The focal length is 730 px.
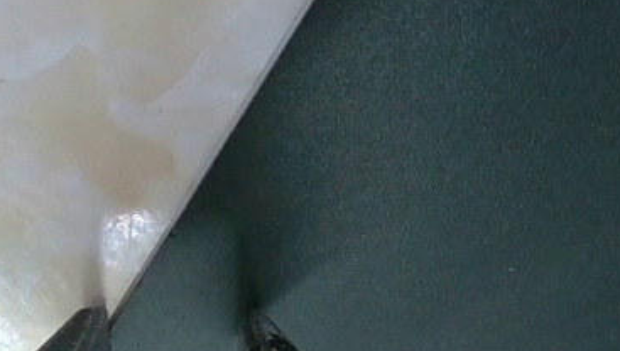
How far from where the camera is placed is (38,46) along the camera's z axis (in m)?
0.112

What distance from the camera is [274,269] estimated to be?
0.145 meters

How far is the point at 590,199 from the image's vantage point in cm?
15.1

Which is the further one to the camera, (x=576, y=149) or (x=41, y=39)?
(x=576, y=149)

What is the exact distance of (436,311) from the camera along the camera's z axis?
15.9 centimetres

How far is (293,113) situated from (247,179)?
1.5 centimetres

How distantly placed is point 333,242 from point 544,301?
0.050 meters

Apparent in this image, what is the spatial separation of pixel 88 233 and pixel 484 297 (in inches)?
3.26

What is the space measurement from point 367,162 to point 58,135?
5.5 cm

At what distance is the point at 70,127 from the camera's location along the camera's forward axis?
120 mm

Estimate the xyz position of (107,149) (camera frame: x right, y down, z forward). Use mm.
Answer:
(-35, -5, 123)

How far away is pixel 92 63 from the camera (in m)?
0.115

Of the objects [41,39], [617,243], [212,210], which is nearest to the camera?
[41,39]

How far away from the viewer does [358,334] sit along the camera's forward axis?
0.158 meters

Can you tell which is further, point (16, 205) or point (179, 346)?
point (179, 346)

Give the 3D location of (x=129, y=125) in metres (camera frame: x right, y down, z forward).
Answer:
(-0.031, -0.009, 0.122)

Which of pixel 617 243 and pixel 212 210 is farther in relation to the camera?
pixel 617 243

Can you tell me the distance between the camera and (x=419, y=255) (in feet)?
0.493

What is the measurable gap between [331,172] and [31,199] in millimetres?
55

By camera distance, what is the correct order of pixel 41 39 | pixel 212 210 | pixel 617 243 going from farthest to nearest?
pixel 617 243 → pixel 212 210 → pixel 41 39

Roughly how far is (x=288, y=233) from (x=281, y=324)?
2.3 cm

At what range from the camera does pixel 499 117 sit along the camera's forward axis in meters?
0.137

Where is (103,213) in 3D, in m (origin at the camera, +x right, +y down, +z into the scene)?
(-0.038, 0.007, 0.130)
